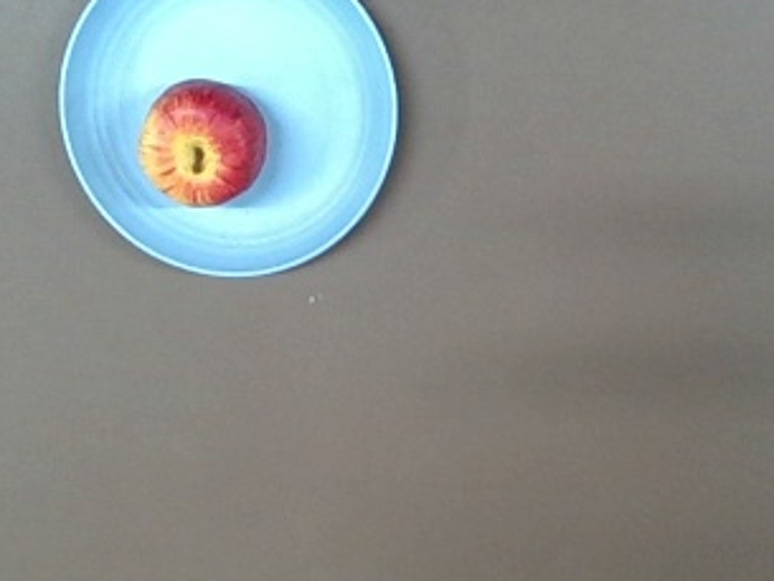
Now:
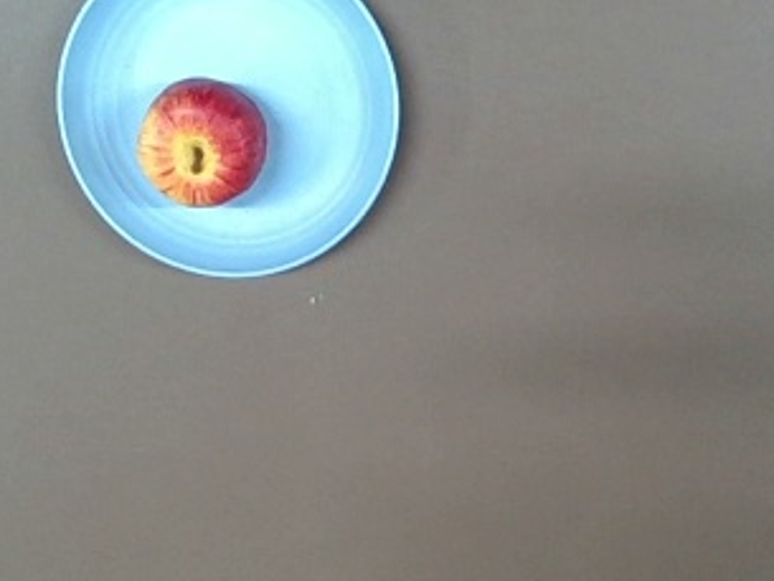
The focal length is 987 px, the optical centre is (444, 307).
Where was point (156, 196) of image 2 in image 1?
[157, 196]
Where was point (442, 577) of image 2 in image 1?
[441, 575]
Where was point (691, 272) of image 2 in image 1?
[687, 272]
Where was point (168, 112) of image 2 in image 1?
[169, 113]
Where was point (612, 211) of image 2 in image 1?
[609, 212]
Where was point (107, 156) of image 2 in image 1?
[109, 156]
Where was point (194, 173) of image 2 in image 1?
[194, 173]
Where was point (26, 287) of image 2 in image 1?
[28, 287]
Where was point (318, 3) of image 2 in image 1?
[317, 6]
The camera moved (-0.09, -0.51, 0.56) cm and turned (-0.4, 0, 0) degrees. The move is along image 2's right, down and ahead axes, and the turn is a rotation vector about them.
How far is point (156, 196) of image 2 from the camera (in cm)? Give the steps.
Match in image 1: (157, 196)
Lens distortion: small
Corrected for the turn = (157, 196) rotated by (0.4, 0, 0) degrees = (157, 189)
Parallax in y = 189 - 196 = -7 px, too small to triangulate
Depth ~ 59.5 cm
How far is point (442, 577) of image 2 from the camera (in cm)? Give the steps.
Match in image 1: (441, 575)
Lens distortion: small
Corrected for the turn = (441, 575) rotated by (0.4, 0, 0) degrees = (441, 568)
Parallax in y = 568 - 577 = -9 px, too small to triangulate
Depth ~ 67.4 cm
